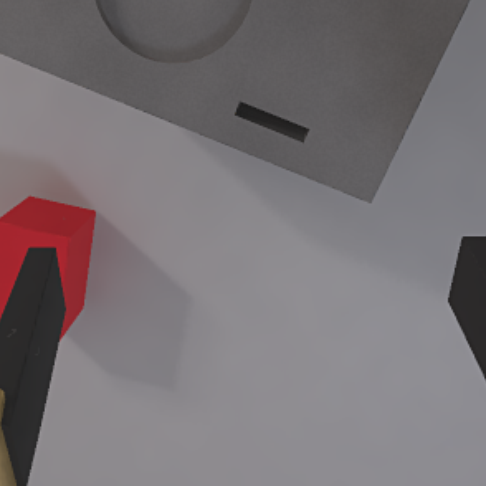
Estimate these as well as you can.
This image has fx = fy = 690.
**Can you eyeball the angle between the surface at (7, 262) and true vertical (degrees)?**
90

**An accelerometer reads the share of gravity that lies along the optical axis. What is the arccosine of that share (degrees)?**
22

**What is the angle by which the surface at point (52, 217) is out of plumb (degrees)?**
0

